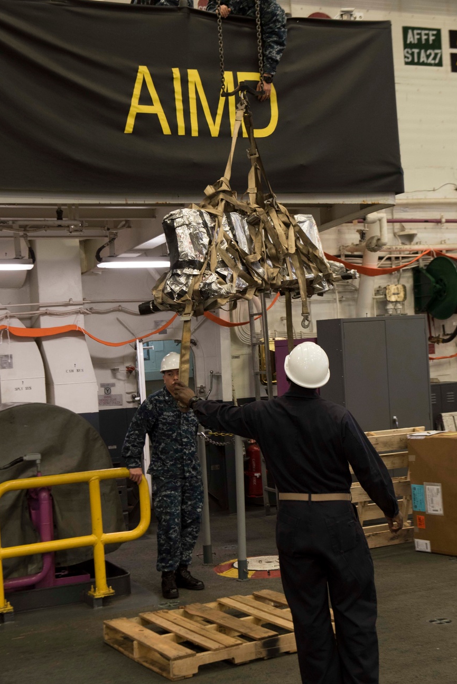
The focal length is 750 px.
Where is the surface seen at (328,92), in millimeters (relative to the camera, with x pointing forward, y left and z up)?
(6598, -890, 2216)

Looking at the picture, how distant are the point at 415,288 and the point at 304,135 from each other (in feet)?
23.4

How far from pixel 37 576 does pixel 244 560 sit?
1919 millimetres

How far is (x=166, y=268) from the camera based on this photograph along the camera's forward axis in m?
11.6

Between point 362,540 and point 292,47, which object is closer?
point 362,540

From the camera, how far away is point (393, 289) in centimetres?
1268

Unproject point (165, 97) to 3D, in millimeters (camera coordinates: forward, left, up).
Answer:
(6114, 517, 2010)

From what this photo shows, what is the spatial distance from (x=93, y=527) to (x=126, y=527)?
3121 mm

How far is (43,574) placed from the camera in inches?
267

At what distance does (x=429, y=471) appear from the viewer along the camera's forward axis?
7.84m

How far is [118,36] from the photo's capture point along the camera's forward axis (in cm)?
597

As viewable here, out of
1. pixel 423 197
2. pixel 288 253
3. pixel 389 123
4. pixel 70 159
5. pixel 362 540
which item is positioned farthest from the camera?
pixel 423 197

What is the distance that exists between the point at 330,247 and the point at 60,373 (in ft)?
16.8

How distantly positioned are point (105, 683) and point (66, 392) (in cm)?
609

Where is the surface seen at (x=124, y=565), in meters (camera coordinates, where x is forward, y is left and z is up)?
(8.37, 1.16, -2.50)

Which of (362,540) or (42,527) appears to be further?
(42,527)

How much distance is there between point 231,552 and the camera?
8.62 metres

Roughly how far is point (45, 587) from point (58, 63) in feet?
14.9

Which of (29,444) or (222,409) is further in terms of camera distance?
(29,444)

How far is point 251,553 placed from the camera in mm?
8421

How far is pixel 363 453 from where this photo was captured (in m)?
4.06

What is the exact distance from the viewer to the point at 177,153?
6.12 meters

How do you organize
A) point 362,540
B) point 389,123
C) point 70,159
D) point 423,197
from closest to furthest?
point 362,540
point 70,159
point 389,123
point 423,197
